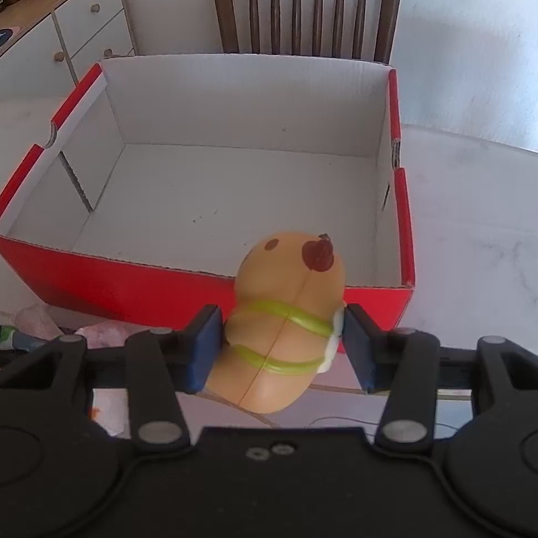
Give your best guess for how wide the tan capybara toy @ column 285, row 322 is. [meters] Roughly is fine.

About 0.04 m, judging by the image.

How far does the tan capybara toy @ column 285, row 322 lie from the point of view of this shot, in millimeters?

Its depth is about 130 mm.

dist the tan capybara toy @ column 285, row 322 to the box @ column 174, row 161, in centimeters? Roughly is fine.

Just about 32 cm.

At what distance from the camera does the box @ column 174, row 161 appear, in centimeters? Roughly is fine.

41 cm or so.

